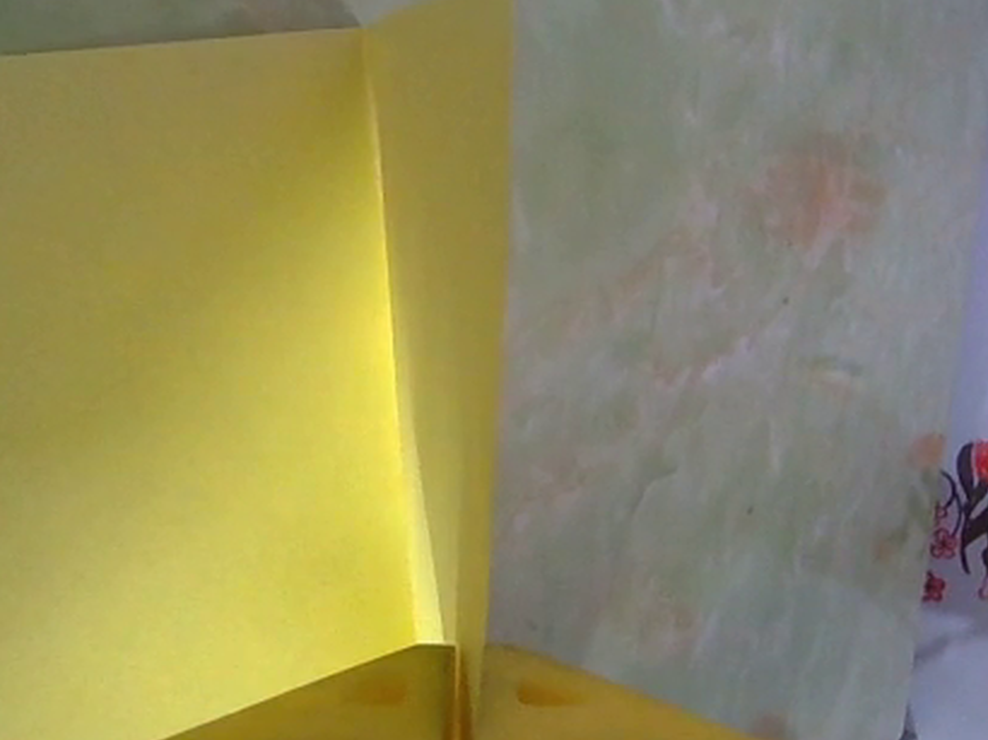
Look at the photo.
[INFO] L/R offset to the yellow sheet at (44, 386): 0.051 metres to the left
